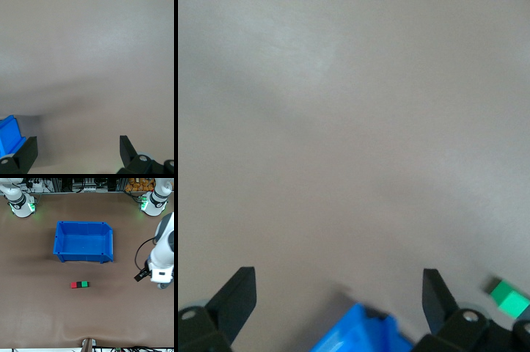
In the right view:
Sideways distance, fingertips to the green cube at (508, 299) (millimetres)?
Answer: Roughly 243 millimetres to the right.
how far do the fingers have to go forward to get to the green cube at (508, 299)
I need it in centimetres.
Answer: That'd be 25.8 centimetres.
